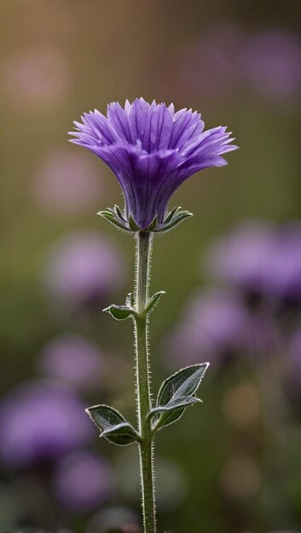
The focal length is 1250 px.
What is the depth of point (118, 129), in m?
0.29
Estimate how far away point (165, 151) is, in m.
0.29
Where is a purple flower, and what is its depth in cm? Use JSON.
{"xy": [151, 154], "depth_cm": 28.7}
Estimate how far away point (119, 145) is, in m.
0.28
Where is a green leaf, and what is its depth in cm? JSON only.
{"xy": [177, 395], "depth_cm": 29.3}
